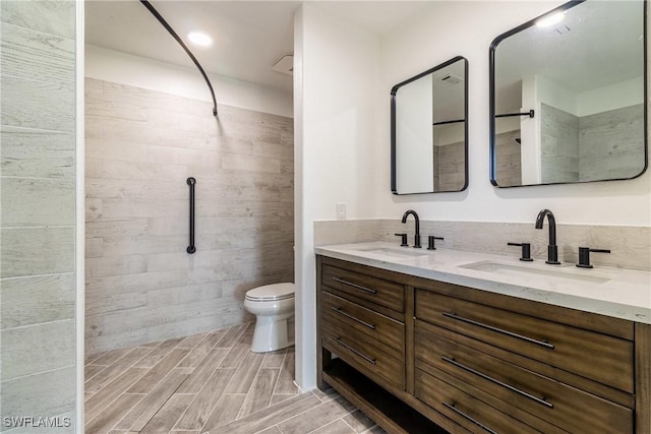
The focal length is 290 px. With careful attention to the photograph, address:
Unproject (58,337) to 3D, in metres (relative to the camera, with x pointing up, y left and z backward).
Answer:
(-0.42, 0.93, -1.00)

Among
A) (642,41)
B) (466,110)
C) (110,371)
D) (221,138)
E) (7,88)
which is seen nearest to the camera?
(7,88)

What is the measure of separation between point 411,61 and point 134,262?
272 cm

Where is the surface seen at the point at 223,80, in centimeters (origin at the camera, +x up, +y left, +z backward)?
(135, 101, -287)

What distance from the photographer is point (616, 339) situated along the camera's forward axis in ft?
2.46

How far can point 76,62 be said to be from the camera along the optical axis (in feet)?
3.38

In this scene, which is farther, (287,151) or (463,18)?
(287,151)

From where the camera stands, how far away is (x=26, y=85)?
955 mm

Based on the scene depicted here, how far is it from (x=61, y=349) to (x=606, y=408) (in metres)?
1.68

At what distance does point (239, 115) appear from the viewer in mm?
2949

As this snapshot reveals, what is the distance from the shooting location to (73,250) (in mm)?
1028

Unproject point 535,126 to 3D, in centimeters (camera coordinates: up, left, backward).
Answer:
(46, -107, -147)

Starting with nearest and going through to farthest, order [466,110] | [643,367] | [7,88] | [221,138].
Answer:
[643,367]
[7,88]
[466,110]
[221,138]

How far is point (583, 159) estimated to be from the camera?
4.26 feet

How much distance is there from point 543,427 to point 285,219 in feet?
8.85

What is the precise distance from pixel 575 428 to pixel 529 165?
1135mm

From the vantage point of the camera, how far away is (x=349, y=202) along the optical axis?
2.09 metres

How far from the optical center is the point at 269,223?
3143 millimetres

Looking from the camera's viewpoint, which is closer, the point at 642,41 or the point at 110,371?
the point at 642,41

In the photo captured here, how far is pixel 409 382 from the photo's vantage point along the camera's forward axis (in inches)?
50.9

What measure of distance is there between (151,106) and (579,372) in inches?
124

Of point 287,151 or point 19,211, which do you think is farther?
point 287,151

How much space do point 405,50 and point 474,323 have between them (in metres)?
1.91
